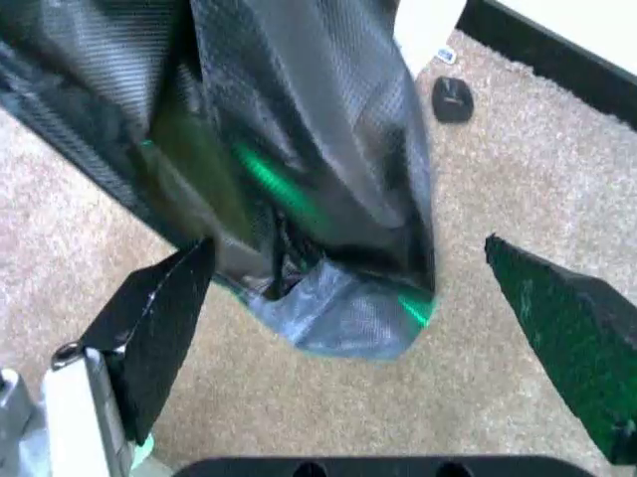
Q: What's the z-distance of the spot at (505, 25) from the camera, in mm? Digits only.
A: 497
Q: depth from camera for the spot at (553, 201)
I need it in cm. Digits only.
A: 44.7
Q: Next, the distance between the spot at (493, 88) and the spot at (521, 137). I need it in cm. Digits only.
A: 7.4
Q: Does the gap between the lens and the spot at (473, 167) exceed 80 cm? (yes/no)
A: no
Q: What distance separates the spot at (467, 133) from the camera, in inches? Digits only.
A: 18.9
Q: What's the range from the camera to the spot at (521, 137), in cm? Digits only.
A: 47.8
